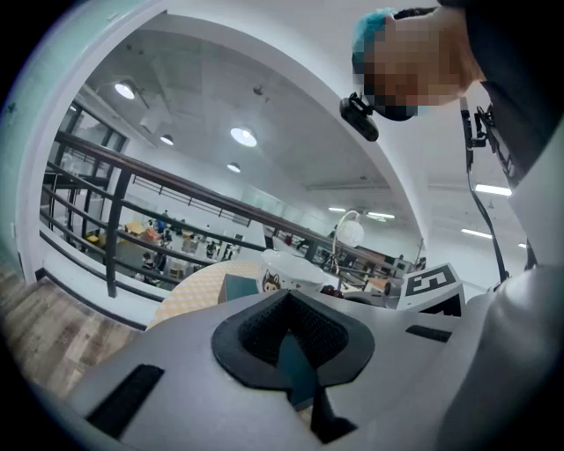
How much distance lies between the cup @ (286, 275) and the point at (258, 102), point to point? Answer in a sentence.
That's roughly 337.5 cm.

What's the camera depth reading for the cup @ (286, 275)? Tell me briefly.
Roughly 16.6 cm from the viewpoint.

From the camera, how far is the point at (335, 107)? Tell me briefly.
Maybe 93.3 cm.

